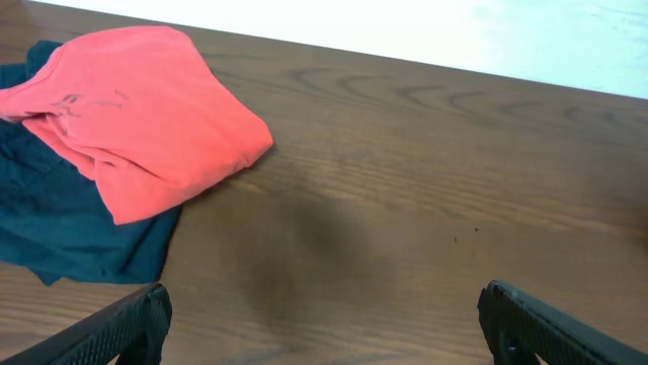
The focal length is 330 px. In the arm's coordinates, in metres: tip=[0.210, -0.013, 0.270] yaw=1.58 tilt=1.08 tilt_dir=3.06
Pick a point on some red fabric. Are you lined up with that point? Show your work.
Red fabric: at (127, 104)
Spot straight below the gripper: below the picture
Error right in the picture: about -0.187 m
Error up in the picture: about 0.240 m
Picture right, in the arm's axes = (cos(yaw), sin(yaw)) = (cos(1.58), sin(1.58)) = (-0.009, 1.000)
Picture up, in the arm's axes = (-sin(yaw), cos(yaw)) = (-1.000, -0.009)
Move = error right * picture right + error up * picture up = -0.187 * (-0.009, 1.000) + 0.240 * (-1.000, -0.009) = (-0.238, -0.189) m
Target = tip + move = (0.210, -0.013) + (-0.238, -0.189) = (-0.028, -0.202) m
Distance to move = sqrt((-0.238)^2 + (-0.189)^2) = 0.304 m
Lined up (within 0.02 m)? 0.304 >= 0.02, so no
